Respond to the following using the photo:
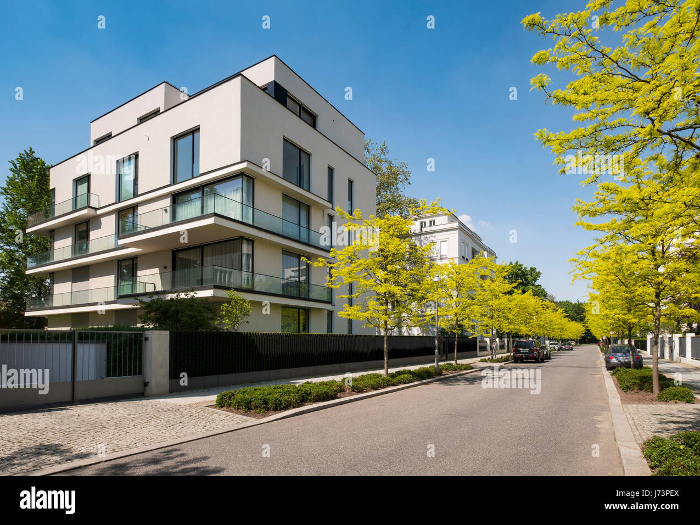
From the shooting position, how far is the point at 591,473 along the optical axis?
5.72 m

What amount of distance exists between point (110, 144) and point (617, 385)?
32.0 metres

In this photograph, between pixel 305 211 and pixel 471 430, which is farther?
pixel 305 211

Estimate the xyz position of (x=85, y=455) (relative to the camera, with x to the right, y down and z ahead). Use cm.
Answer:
(-395, 289, 639)

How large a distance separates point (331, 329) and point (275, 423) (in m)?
19.8

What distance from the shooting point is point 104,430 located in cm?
793

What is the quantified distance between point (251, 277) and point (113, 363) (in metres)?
10.3

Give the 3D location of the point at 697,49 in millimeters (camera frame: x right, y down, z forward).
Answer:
(4968, -3050, 6127)

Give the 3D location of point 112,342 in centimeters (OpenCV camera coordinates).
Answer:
(-658, 222, 1182)

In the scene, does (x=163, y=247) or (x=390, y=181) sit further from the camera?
(x=390, y=181)

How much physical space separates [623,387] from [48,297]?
114 ft

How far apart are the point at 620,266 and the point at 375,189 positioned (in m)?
24.9

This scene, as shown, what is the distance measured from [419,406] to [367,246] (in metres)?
7.54

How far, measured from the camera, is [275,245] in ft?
79.7

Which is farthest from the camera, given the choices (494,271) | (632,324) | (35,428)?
(494,271)

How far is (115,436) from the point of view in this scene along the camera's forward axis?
24.7 feet

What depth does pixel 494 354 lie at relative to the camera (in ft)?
138

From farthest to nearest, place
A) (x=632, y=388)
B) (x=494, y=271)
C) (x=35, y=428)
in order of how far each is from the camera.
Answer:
(x=494, y=271)
(x=632, y=388)
(x=35, y=428)

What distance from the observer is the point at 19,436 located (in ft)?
24.3

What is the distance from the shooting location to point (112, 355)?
1186 cm

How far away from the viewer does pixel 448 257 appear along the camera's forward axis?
183 ft

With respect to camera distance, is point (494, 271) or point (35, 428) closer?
point (35, 428)
